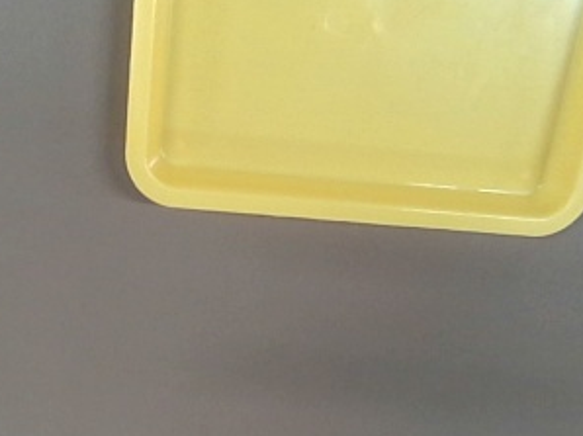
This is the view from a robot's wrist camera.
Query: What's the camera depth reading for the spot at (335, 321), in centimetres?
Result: 59.8
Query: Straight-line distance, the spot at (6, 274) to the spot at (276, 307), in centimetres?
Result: 20.8
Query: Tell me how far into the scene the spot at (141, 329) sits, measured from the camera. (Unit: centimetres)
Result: 57.5
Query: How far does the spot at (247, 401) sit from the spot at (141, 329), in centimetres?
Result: 10.6
